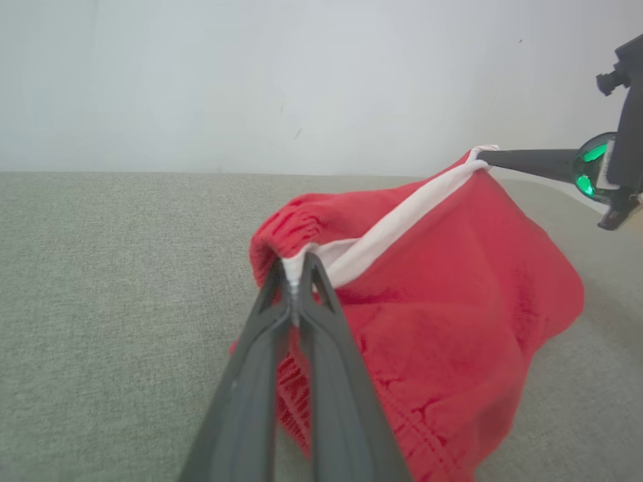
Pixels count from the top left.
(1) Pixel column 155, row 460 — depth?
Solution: 12.0 cm
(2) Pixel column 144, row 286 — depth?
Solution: 18.8 cm
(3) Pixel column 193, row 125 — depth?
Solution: 46.9 cm
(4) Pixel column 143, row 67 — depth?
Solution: 40.5 cm
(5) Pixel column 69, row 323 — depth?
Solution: 15.6 cm
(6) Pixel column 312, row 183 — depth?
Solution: 38.0 cm
